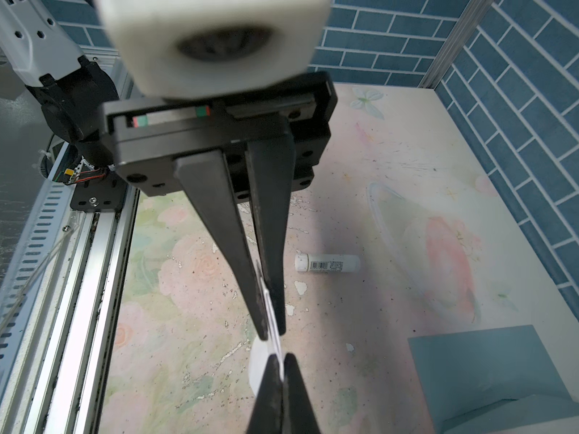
Is the surface at (180, 126) located more distant from the camera compared to the surface at (522, 58)? Yes or no? no
The surface at (490, 198) and the surface at (166, 187): which of them is farther from the lens? the surface at (490, 198)
Find the distance between the surface at (371, 176) and the camera. 50.6 cm
